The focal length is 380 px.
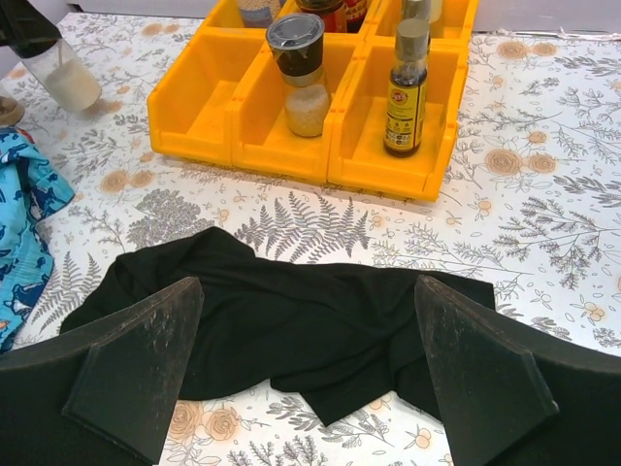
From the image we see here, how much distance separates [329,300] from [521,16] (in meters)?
0.516

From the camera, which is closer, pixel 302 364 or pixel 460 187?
pixel 302 364

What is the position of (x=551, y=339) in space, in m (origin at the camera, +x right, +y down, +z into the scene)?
(0.055, 0.023, 0.086)

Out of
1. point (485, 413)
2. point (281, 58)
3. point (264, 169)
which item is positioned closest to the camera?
point (485, 413)

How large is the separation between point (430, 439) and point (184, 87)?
499 mm

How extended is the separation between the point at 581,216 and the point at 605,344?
13.2 centimetres

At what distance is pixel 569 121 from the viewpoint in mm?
450

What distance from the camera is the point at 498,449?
0.083 metres

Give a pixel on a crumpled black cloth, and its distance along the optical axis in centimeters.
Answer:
(291, 319), 36.1 centimeters

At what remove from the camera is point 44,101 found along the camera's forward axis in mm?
637

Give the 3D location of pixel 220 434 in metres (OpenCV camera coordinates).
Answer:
(-0.081, 0.177, 0.340)

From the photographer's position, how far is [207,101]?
0.564 meters

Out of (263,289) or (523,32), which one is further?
(523,32)

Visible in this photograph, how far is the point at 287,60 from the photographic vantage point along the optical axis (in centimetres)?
40.0

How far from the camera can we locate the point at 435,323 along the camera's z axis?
12.5 cm

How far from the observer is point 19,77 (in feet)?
2.255

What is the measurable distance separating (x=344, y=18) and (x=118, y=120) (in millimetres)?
366

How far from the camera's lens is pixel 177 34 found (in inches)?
26.60
